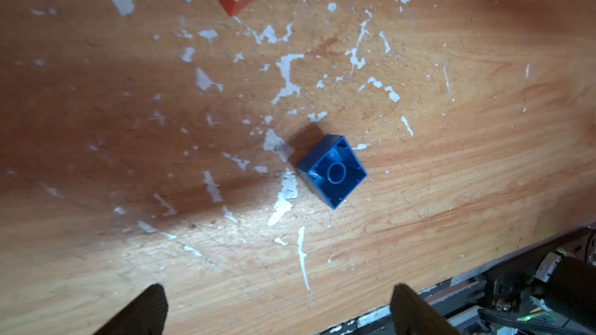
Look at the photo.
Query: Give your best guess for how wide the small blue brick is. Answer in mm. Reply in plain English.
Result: It measures about 36 mm.
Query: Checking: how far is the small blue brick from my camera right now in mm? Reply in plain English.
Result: 150 mm from the camera.
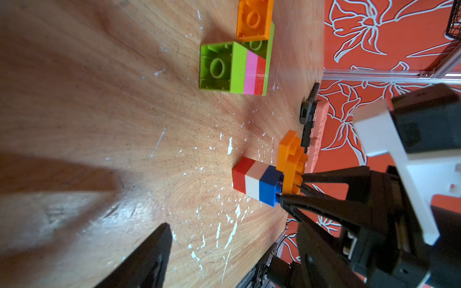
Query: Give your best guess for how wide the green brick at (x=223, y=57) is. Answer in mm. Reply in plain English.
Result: It measures about 36 mm.
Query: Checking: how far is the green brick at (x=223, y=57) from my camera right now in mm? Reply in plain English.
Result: 120 mm from the camera.
